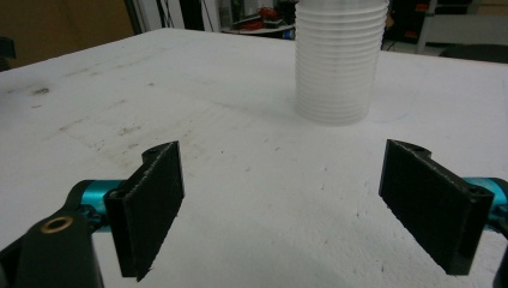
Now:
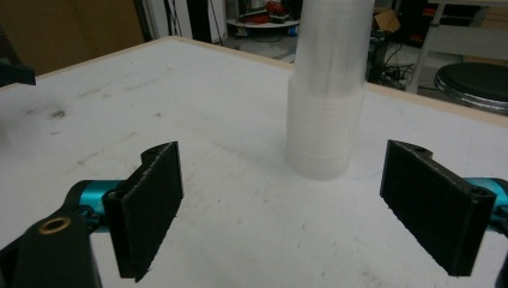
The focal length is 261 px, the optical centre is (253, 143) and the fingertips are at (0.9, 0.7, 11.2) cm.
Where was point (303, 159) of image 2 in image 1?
[316, 110]
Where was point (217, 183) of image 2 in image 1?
[219, 135]
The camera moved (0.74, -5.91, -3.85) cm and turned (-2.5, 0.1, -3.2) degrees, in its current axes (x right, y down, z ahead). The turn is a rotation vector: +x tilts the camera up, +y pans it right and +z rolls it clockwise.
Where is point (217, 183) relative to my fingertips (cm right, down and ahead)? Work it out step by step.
In image 1: (219, 135)
Lens distortion: small
Corrected for the turn = (219, 135) rotated by (2.5, -0.1, 3.2) degrees = (219, 122)
Shift in y = 122 - 183 = -61 px
Pixels from centre = 122 - 143 = -21 px
Depth = (focal length * move down - pixels from centre * move ahead) / shift = (261 * (-5.91) - (-21) * (-3.85)) / (-61) = (-1542.51 - 80.85) / (-61) = -1623.36 / (-61) = 26.6 cm
Right of the camera = (x - centre x) * depth / focal length = (217 - 253) * 26.6 / 261 = -3.7 cm
Down from the camera = (y - centre y) * depth / focal length = (183 - 143) * 26.6 / 261 = 4.1 cm
Offset = (right, down, depth) - fingertips = (-3.7, 4.1, 26.6) - (0.9, 0.7, 11.2) = (-4.6, 3.4, 15.4) cm
Between the fingers? no
